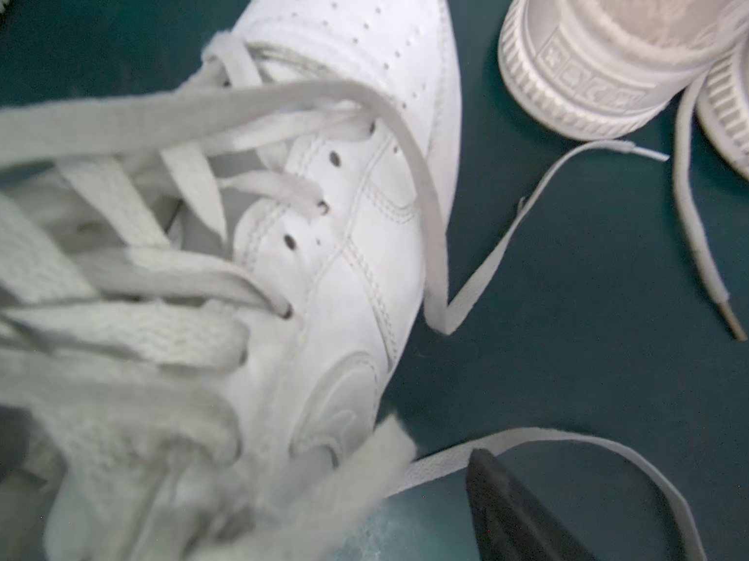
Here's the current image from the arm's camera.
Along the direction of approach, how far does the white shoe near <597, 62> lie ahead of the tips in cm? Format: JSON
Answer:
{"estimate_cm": 8.4}
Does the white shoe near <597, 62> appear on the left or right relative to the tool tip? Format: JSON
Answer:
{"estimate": "right"}
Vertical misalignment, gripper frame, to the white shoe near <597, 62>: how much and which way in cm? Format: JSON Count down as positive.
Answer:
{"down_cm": -10.4}
